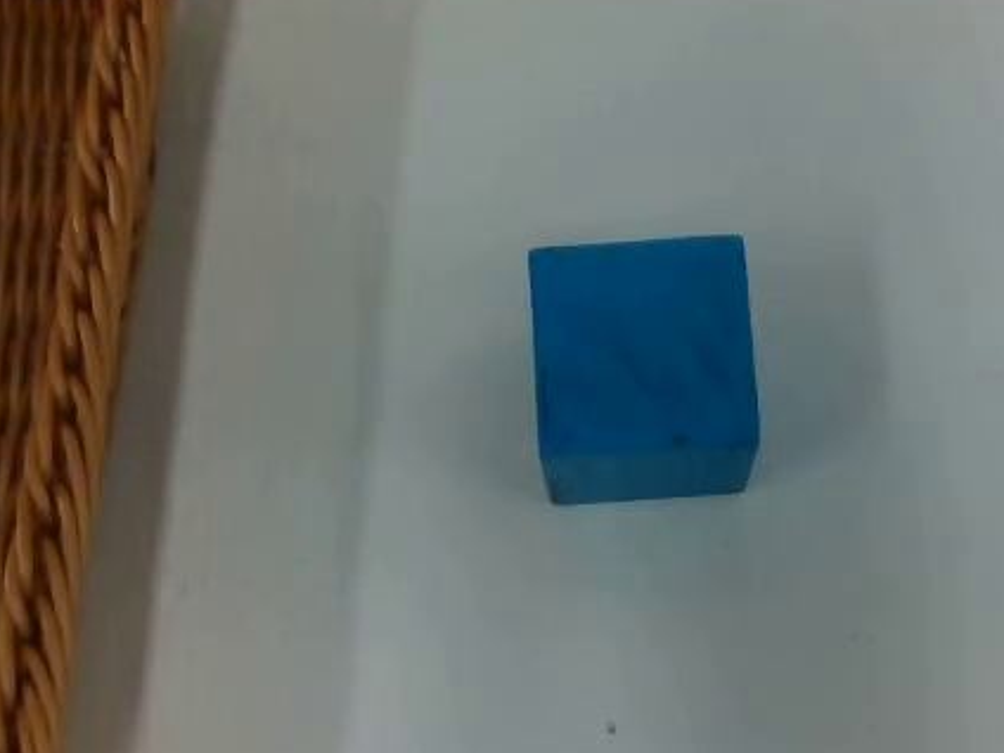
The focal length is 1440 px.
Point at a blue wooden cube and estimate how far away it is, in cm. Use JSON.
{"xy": [642, 368], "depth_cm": 32.0}
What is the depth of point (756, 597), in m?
0.360
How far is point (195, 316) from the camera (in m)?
0.381
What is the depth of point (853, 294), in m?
0.378
